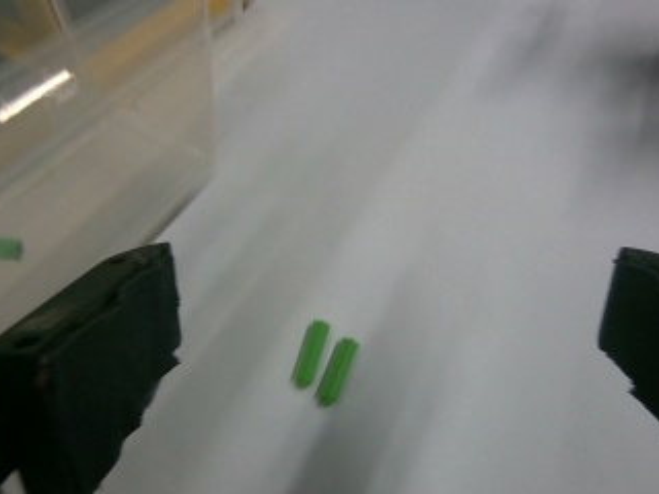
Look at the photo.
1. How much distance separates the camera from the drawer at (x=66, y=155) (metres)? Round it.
0.20 m
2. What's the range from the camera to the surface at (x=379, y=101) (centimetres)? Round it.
25 cm
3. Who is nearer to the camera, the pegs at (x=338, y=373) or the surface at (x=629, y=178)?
the pegs at (x=338, y=373)
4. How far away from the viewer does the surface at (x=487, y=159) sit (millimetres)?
237 mm
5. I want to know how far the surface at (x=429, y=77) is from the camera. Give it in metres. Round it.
0.27 m
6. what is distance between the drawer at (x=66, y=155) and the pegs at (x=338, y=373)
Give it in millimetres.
153 mm
